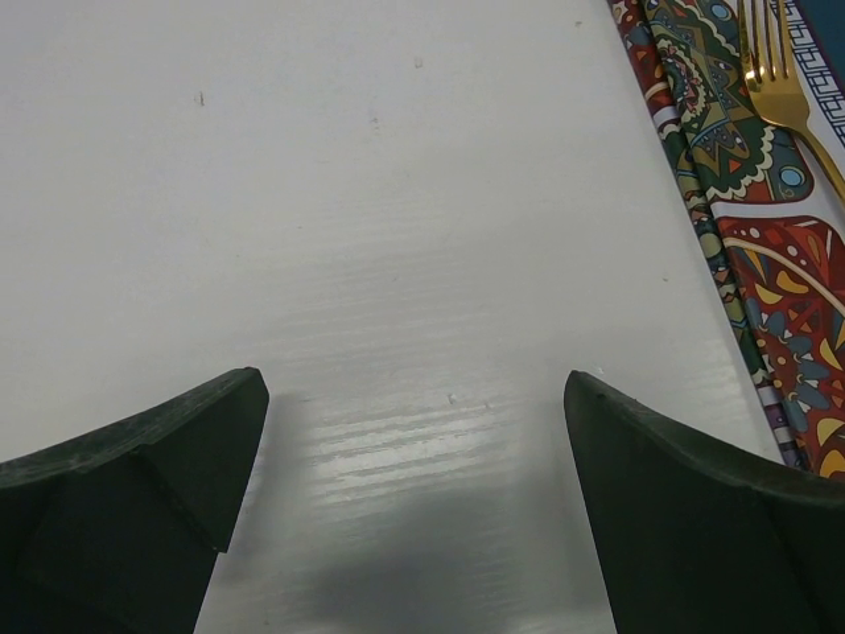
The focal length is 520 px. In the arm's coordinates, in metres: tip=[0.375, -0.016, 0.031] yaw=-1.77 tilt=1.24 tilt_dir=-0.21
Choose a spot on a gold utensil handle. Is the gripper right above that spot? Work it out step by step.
Gold utensil handle: at (811, 139)
Going straight down, the gripper lands at: (413, 395)
Gap right in the image ≈ 0.155 m
Gap up in the image ≈ 0.102 m
Image right, in the arm's axes = (cos(yaw), sin(yaw)) = (cos(-1.77), sin(-1.77)) = (-0.198, -0.980)
Image up, in the arm's axes = (-sin(yaw), cos(yaw)) = (0.980, -0.198)
Move = gap right × image right + gap up × image up = 0.155 × (-0.198, -0.980) + 0.102 × (0.980, -0.198) = (0.069, -0.172) m
New position = tip + move = (0.375, -0.016) + (0.069, -0.172) = (0.444, -0.188) m
Distance to move = √(0.069² + (-0.172)²) = 0.185 m
Lined up (within 0.02 m)? 0.185 ≥ 0.02, so no
